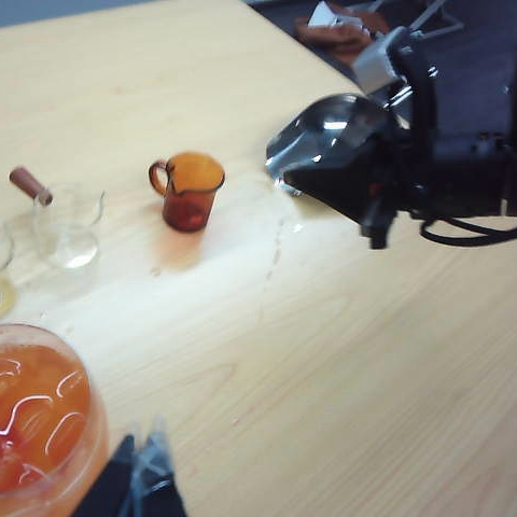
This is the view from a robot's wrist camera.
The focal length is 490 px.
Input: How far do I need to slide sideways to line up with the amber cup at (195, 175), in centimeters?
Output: Right by 1.4 centimeters.
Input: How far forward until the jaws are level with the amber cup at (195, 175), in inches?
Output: 15.9 inches.
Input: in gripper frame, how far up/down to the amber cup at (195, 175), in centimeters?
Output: Down by 8.3 centimeters.
